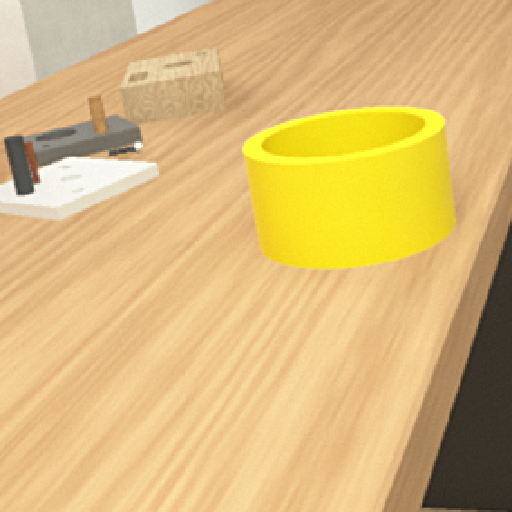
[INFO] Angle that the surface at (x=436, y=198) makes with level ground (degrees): 90°
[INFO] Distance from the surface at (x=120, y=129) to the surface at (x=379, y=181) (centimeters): 33.7 centimeters
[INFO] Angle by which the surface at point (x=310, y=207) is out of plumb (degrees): 0°
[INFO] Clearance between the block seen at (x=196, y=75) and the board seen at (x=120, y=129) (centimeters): 0.7 centimeters
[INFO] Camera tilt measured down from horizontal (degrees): 20°
